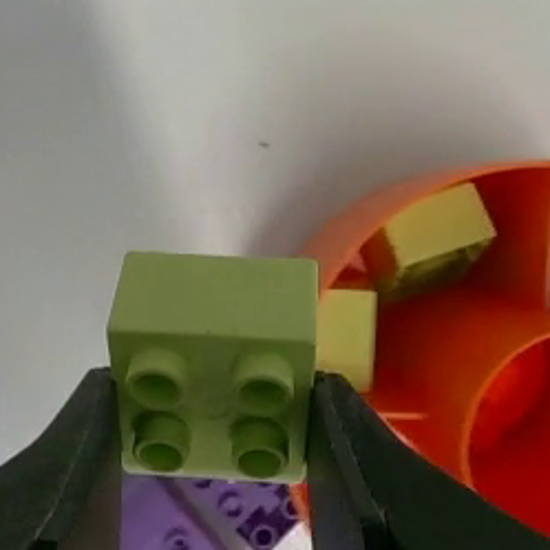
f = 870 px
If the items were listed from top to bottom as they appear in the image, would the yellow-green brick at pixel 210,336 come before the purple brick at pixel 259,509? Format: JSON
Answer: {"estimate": "yes"}
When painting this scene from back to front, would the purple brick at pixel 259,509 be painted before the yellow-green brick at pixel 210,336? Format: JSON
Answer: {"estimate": "yes"}
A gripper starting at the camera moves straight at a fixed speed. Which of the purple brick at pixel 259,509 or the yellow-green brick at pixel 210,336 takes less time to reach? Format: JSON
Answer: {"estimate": "the yellow-green brick"}
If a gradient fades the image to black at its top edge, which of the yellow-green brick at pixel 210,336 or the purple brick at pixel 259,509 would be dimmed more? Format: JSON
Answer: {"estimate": "the yellow-green brick"}
